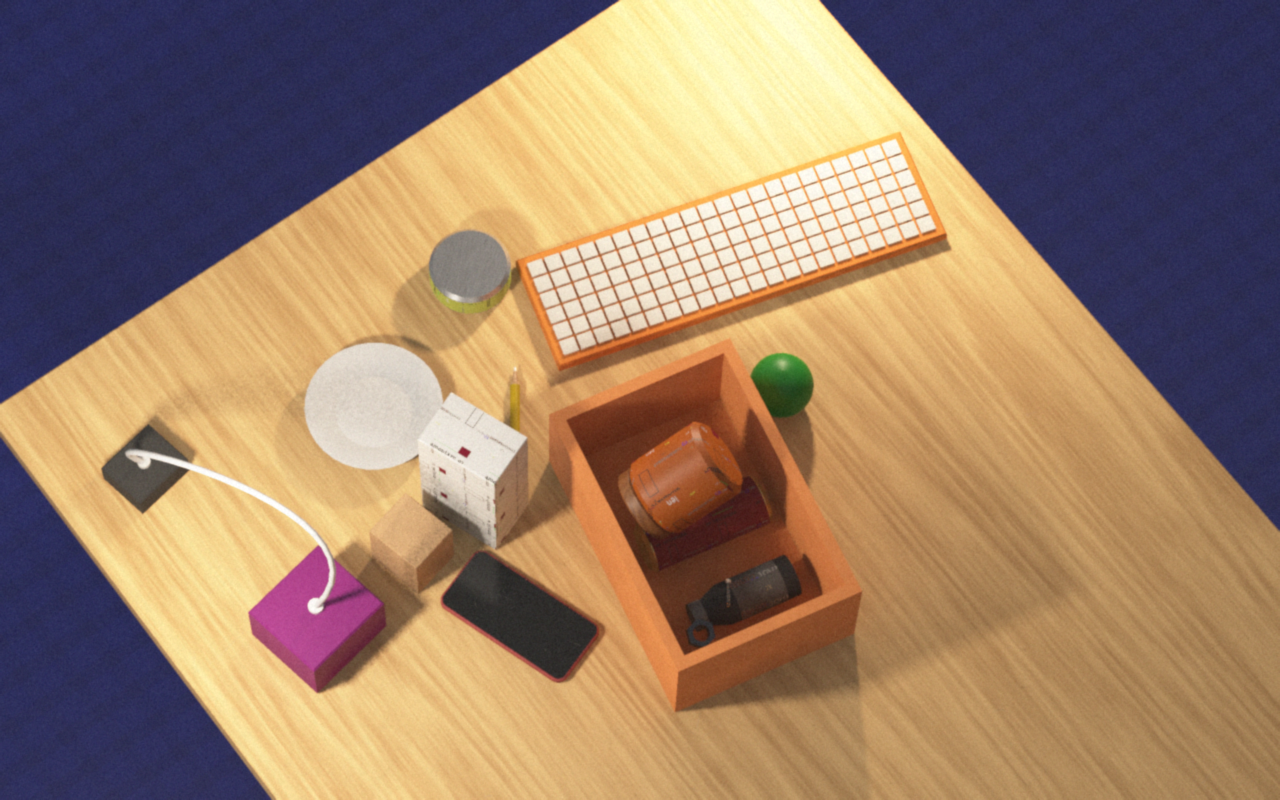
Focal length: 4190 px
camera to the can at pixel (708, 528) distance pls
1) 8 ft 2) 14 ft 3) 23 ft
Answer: 2
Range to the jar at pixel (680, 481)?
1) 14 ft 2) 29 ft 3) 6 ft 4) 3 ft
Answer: 1
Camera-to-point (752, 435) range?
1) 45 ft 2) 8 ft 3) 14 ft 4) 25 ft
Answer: 3
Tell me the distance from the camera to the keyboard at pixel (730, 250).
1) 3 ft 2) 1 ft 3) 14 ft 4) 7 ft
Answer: 3
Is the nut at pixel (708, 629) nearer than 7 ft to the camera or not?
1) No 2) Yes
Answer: 1
